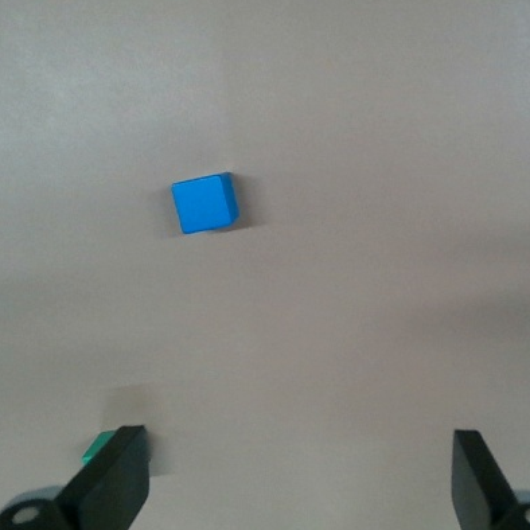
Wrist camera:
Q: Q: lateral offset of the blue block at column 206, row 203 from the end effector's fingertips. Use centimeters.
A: Left by 11 centimeters
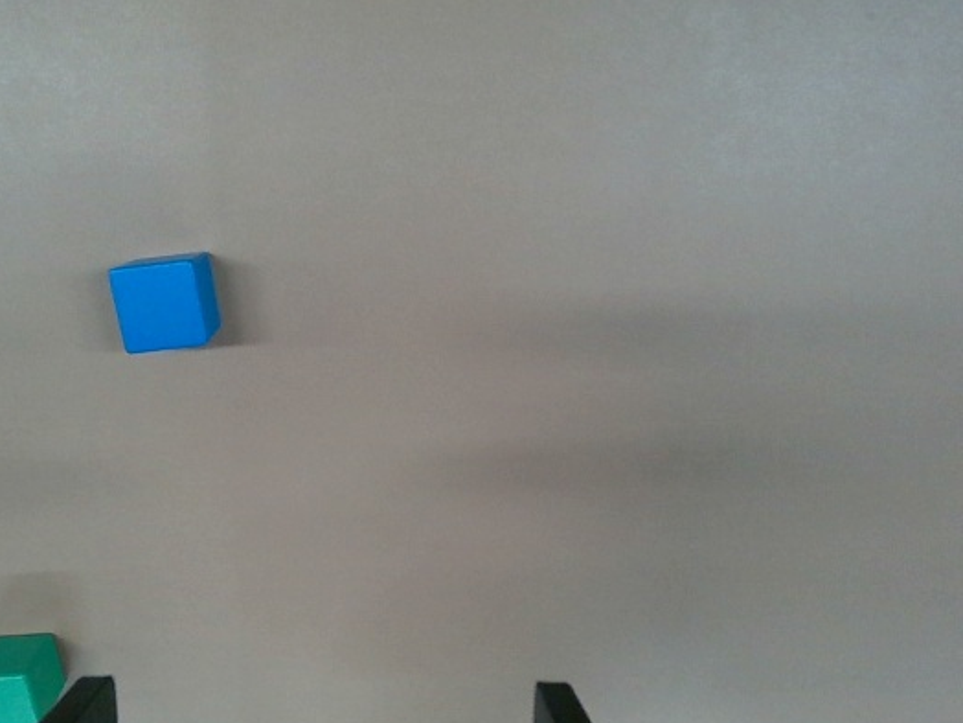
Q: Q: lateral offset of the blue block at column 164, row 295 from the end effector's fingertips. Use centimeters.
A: Left by 11 centimeters
